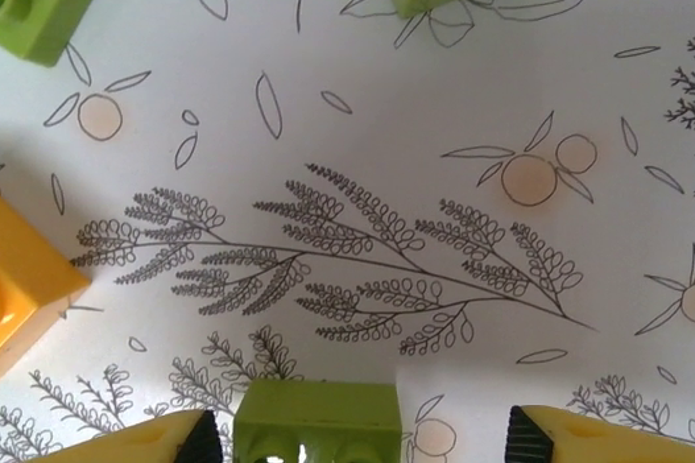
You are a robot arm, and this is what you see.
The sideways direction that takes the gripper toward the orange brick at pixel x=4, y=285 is left.
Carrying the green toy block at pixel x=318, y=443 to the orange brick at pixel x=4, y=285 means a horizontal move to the left in the frame.
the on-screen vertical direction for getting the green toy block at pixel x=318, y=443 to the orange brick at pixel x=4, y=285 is up
